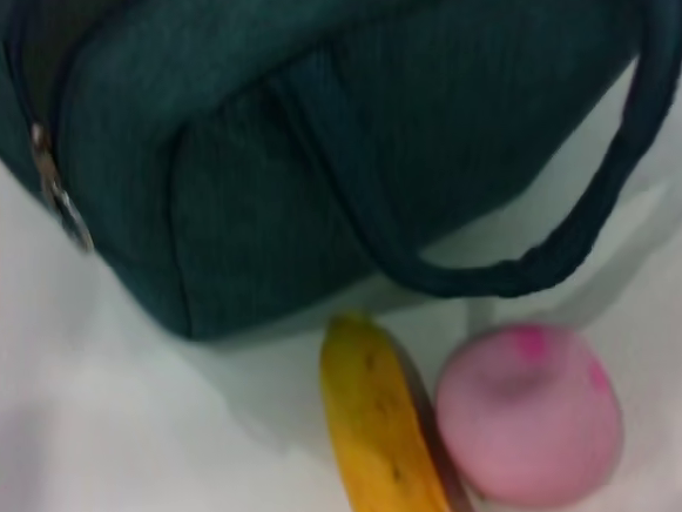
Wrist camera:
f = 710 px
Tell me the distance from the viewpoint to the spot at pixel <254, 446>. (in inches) 12.1 inches
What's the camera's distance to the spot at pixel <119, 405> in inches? 12.6 inches
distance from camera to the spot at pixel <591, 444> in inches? 10.0 inches
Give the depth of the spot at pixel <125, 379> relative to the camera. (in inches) 12.8 inches
